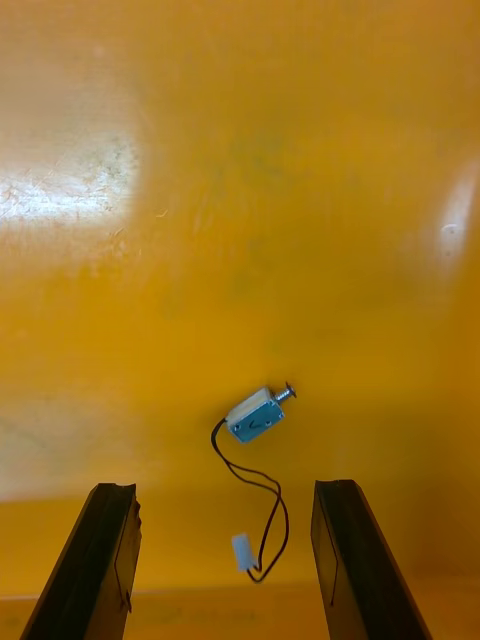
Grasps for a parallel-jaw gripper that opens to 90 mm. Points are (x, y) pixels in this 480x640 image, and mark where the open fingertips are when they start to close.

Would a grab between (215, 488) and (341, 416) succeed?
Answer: No

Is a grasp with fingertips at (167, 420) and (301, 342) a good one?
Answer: No

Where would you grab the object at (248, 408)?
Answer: [[176, 436], [333, 396]]

